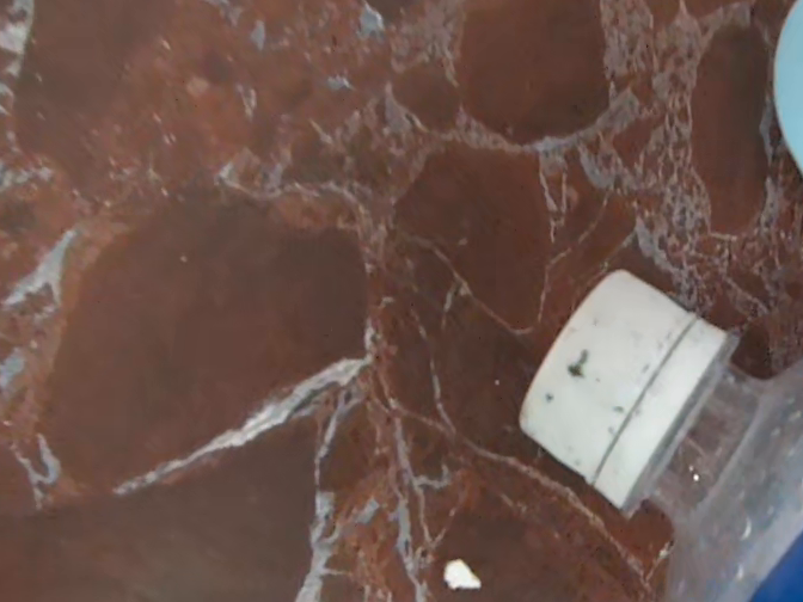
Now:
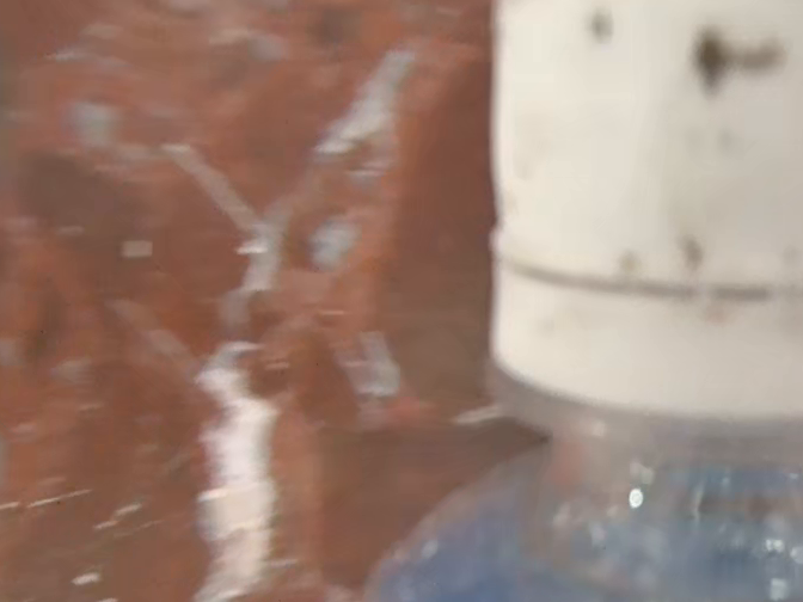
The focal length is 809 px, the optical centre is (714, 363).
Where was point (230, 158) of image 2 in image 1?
out of view
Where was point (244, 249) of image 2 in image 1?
out of view
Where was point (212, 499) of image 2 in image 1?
out of view
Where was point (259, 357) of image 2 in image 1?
out of view
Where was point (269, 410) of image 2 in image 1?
out of view
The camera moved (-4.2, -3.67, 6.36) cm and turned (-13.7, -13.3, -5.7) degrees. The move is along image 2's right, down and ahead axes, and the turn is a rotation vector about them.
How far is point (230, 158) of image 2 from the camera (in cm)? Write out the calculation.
Same point in image 1: out of view, so can't triangulate
Depth: about 12.8 cm
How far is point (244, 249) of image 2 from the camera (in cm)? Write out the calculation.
Same point in image 1: out of view, so can't triangulate
Depth: about 13.0 cm
